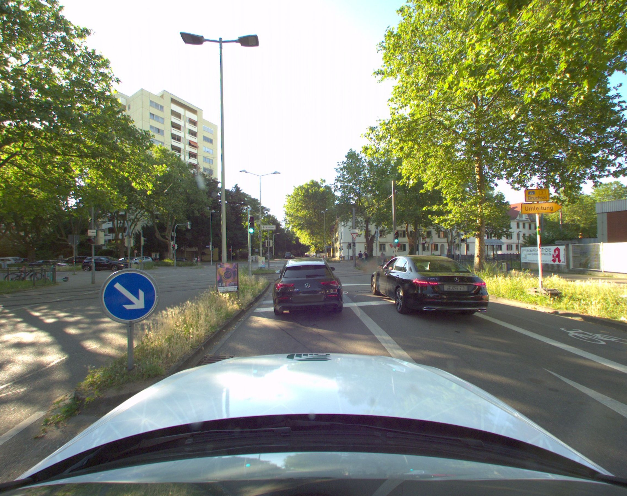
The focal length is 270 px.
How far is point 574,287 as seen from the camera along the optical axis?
928 cm

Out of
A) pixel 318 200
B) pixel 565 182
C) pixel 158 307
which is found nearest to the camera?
pixel 158 307

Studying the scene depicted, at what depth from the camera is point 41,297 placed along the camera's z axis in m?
10.4

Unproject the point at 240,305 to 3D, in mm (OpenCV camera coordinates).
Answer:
(-2049, 1578, 7310)

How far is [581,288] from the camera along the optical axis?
30.0 feet

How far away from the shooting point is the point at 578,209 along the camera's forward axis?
200 feet

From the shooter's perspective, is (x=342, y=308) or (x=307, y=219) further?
(x=307, y=219)

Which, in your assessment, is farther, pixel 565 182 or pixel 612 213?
pixel 612 213

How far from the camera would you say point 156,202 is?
3777 centimetres

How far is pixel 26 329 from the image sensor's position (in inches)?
231

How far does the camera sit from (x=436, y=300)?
18.4 ft

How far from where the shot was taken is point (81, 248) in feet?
202

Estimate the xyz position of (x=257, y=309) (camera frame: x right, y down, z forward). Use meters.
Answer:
(-1.62, 1.75, 7.60)

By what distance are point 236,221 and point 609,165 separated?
5777 centimetres

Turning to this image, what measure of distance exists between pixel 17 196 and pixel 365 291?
73.0ft

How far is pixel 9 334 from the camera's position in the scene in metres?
5.39

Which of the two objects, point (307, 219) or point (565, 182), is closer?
point (565, 182)

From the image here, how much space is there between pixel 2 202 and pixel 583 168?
31687 mm

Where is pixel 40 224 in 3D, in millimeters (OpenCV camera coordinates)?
(-42504, -3602, 39804)

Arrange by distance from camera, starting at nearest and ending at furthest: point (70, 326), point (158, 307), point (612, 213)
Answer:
point (158, 307) < point (70, 326) < point (612, 213)

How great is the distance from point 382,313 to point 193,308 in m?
4.42

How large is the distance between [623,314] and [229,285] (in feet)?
31.3

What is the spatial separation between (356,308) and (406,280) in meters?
1.55
